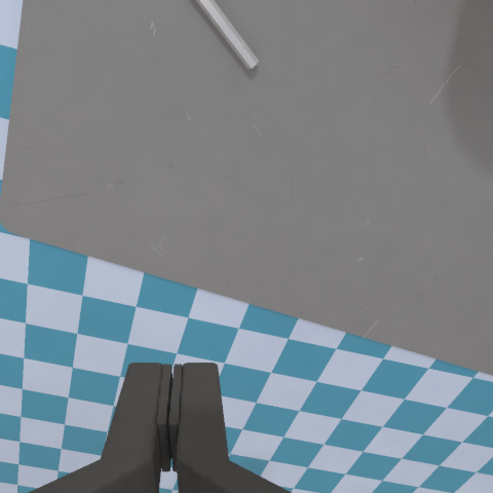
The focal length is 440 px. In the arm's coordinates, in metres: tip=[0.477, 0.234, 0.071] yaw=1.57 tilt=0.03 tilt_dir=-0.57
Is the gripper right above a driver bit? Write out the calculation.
Driver bit: pixel (228, 32)
Where the gripper would land: (190, 225)
Offset right in the picture ~ 0.014 m
Offset up in the picture ~ 0.077 m
Picture right, in the arm's axes = (cos(yaw), sin(yaw)) = (cos(1.57), sin(1.57)) = (0.001, 1.000)
Picture up, in the arm's axes = (-sin(yaw), cos(yaw)) = (-1.000, 0.001)
Move = offset right * picture right + offset up * picture up = 0.014 * (0.001, 1.000) + 0.077 * (-1.000, 0.001) = (-0.077, 0.014) m
New position = tip + move = (0.477, 0.234) + (-0.077, 0.014) = (0.400, 0.248) m
Length of the move = sqrt((-0.077)**2 + 0.014**2) = 0.078 m
Lined up (within 0.02 m)? 0.078 >= 0.02, so no
